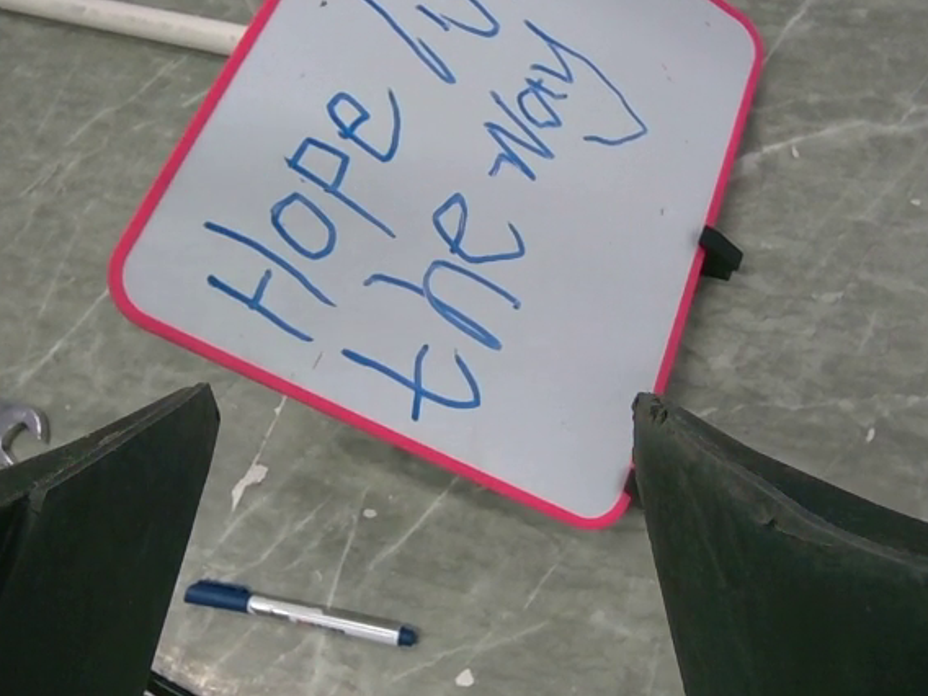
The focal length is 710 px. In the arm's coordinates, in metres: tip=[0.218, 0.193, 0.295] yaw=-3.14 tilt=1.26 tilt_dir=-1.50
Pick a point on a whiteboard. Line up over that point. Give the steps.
Whiteboard: pixel (430, 206)
Going straight down, the gripper lands at: (541, 530)
Error right in the picture ≈ -0.039 m
Error up in the picture ≈ 0.150 m
Picture right, in the arm's axes = (cos(yaw), sin(yaw)) = (cos(-3.14), sin(-3.14)) = (-1.000, -0.002)
Picture up, in the arm's axes = (-sin(yaw), cos(yaw)) = (0.002, -1.000)
Move = error right × picture right + error up × picture up = -0.039 × (-1.000, -0.002) + 0.150 × (0.002, -1.000) = (0.039, -0.150) m
Goal = tip + move = (0.218, 0.193) + (0.039, -0.150) = (0.257, 0.043) m
Length of the move = √(0.039² + (-0.150)²) = 0.155 m
Lined up to begin with (within 0.02 m)? 0.155 ≥ 0.02, so no
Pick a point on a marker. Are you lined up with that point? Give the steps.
Marker: pixel (209, 593)
Going straight down, the gripper lands at: (541, 530)
Error right in the picture ≈ -0.197 m
Error up in the picture ≈ -0.036 m
Picture right, in the arm's axes = (cos(yaw), sin(yaw)) = (cos(-3.14), sin(-3.14)) = (-1.000, -0.002)
Picture up, in the arm's axes = (-sin(yaw), cos(yaw)) = (0.002, -1.000)
Move = error right × picture right + error up × picture up = -0.197 × (-1.000, -0.002) + (-0.036) × (0.002, -1.000) = (0.197, 0.036) m
Goal = tip + move = (0.218, 0.193) + (0.197, 0.036) = (0.415, 0.229) m
Length of the move = √(0.197² + 0.036²) = 0.200 m
Lined up (within 0.02 m)? 0.200 ≥ 0.02, so no
